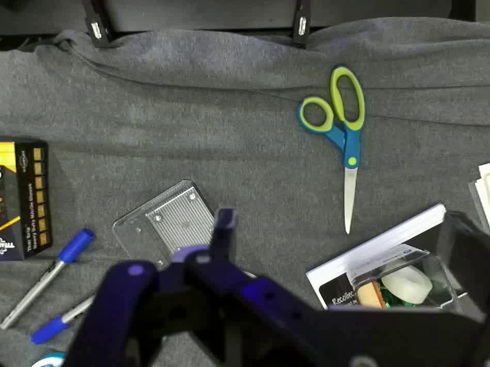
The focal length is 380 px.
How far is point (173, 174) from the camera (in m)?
0.474
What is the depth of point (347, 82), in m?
0.467
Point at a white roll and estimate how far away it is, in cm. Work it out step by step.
Position in the image: (406, 282)
Opposite edges: (392, 272), (427, 296)
Span in the image = √((427 − 392)² + (296 − 272)²) = 42 px
Real span ≈ 4.6 cm
Distance from the camera = focal length × real span / span in the image = 380 × 4.6 / 42 = 41.6 cm
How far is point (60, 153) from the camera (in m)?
0.464
